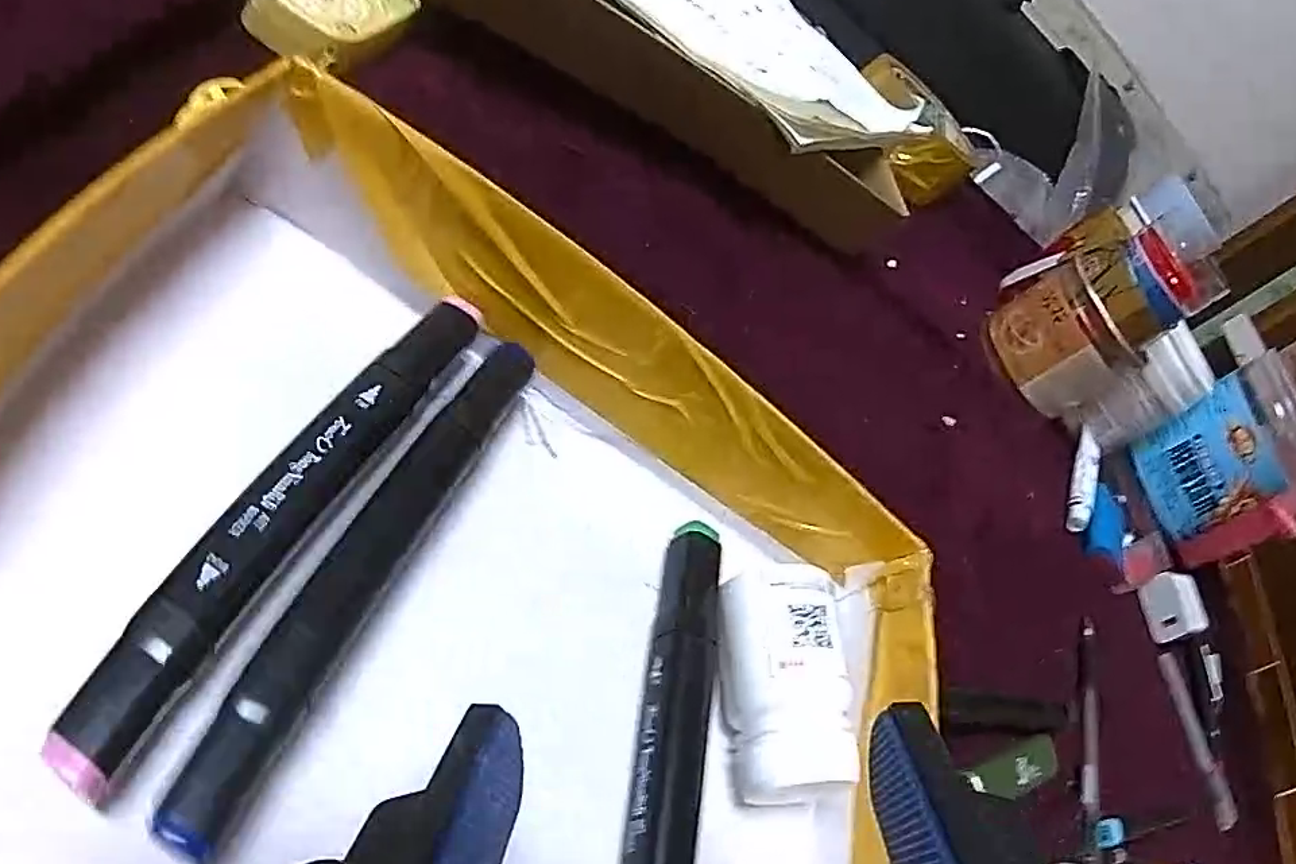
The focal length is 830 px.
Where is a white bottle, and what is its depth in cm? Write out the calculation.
Position in the image: (784, 667)
Endpoints: (767, 565), (802, 801)
Span in the image = √((802 - 767)² + (801 - 565)²) = 239 px
Real span ≈ 6.2 cm
Distance = focal length × real span / span in the image = 830 × 6.2 / 239 = 21.5 cm
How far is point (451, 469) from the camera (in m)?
0.18
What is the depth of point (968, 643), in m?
0.32
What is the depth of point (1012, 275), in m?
0.56
